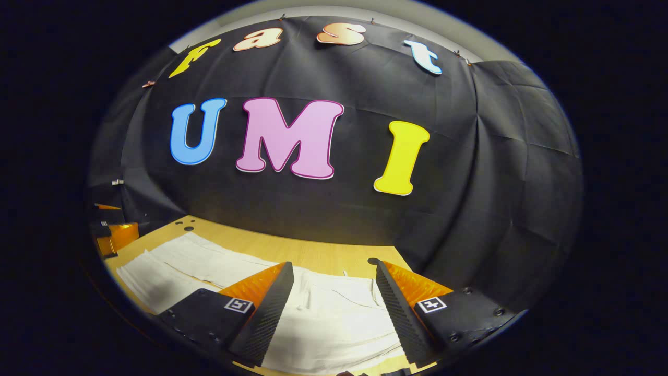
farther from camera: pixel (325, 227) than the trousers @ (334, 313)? yes
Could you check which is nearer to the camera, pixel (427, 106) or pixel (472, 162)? Going with pixel (427, 106).
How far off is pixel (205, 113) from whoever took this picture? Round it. 16 inches or so.
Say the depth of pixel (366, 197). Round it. Looks like 24 inches.
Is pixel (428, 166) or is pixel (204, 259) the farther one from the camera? Pixel (428, 166), I'd say.
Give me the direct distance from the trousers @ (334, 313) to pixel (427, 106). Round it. Roughly 33 inches.
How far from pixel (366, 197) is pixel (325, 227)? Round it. They're about 8 inches apart.
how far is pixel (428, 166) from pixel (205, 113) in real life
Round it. They're about 35 inches apart.
